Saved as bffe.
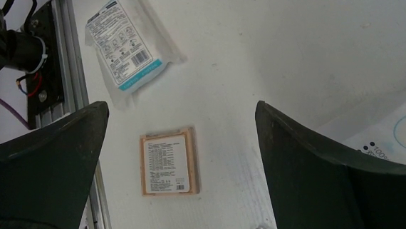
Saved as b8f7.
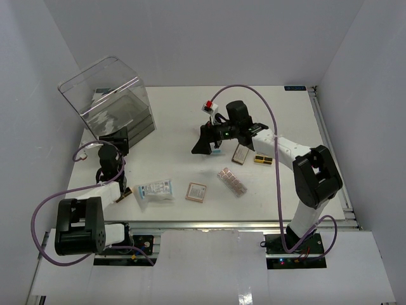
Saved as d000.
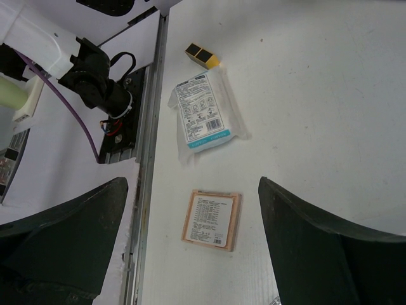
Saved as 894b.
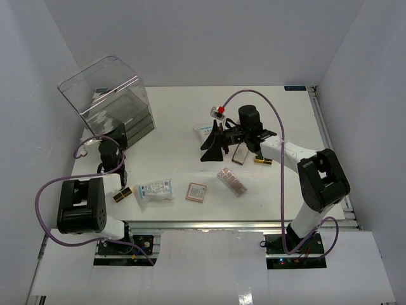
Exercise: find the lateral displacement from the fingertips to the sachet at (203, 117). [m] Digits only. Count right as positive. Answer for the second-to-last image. +0.005
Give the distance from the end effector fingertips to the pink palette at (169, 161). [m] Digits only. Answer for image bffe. 0.180
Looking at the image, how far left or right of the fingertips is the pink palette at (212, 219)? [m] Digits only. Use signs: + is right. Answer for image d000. +0.018
